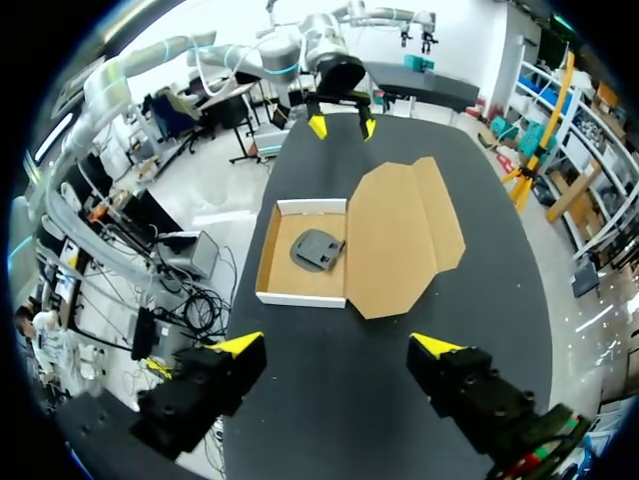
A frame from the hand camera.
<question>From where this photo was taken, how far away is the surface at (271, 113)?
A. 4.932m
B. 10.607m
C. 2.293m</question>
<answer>C.</answer>
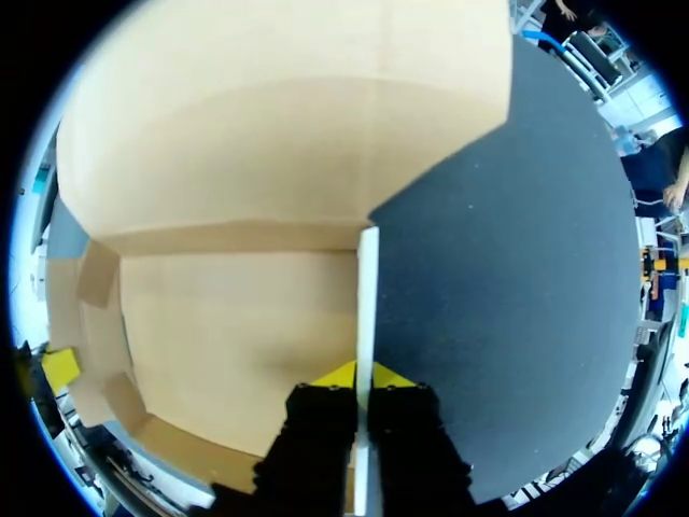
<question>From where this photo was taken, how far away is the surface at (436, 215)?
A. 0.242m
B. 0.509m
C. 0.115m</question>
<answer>C.</answer>
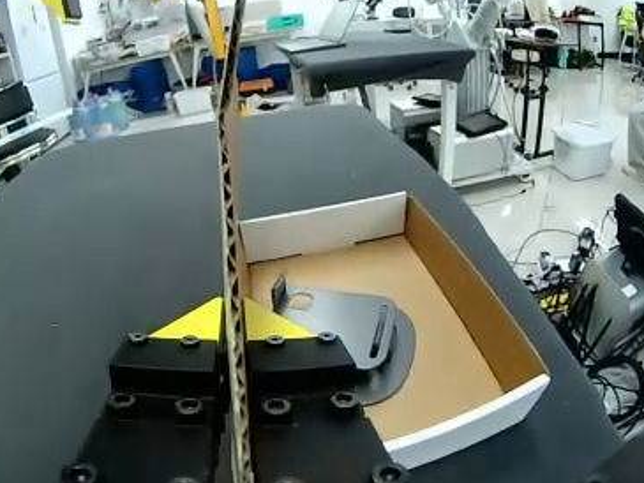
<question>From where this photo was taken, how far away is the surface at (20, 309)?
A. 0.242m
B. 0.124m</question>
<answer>A.</answer>
